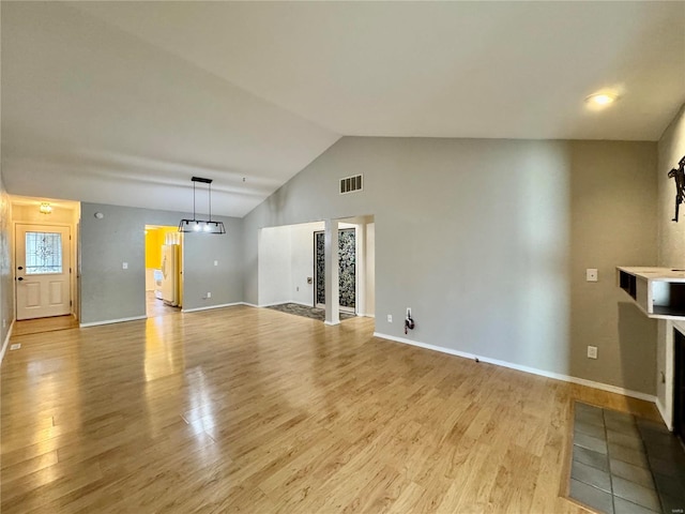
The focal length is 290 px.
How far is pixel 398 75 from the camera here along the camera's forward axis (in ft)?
7.95

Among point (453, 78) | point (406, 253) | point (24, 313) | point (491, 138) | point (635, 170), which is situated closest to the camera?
point (453, 78)

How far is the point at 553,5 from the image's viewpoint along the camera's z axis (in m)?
1.44

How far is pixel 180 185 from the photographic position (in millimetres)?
5879

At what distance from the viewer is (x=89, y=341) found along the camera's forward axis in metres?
4.90

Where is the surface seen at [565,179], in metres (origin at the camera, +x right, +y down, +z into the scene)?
(2.50, -0.87, 3.21)

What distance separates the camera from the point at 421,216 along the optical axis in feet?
14.2

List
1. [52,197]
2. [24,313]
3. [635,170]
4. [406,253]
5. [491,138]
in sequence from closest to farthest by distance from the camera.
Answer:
1. [635,170]
2. [491,138]
3. [406,253]
4. [52,197]
5. [24,313]

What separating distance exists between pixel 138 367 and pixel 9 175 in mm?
3816

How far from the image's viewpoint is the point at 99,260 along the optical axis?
6.02m

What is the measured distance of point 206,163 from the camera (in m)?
5.09

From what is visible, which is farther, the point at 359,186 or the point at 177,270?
the point at 177,270

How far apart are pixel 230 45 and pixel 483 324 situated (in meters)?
4.14

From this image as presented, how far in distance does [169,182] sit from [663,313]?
6.85 metres

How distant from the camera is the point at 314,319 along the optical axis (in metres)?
6.35

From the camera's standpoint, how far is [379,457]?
203 centimetres

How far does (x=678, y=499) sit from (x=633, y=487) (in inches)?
7.6

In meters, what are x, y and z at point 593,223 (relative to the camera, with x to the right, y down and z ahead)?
(2.71, -0.36, 3.09)

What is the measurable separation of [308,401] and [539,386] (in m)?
2.52

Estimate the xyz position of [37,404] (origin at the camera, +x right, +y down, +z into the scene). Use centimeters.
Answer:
(-296, 143, 278)

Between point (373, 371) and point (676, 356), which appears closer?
point (676, 356)

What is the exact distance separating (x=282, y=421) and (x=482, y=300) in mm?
2858

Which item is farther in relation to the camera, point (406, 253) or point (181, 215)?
point (181, 215)
